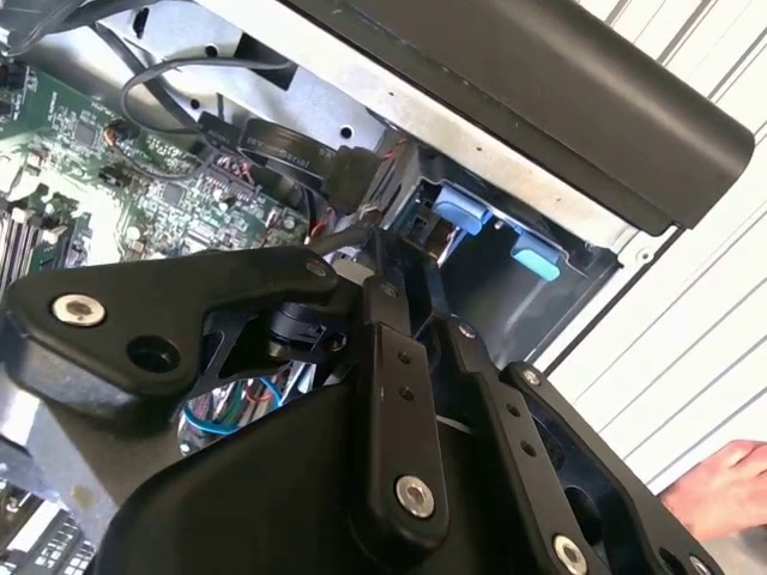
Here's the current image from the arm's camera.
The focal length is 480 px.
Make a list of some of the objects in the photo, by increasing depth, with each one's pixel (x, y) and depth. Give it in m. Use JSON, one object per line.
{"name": "blue plastic latch", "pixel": [451, 205], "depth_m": 0.148}
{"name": "blue plastic latch", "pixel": [531, 252], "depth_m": 0.153}
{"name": "green circuit board", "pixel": [52, 134], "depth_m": 0.287}

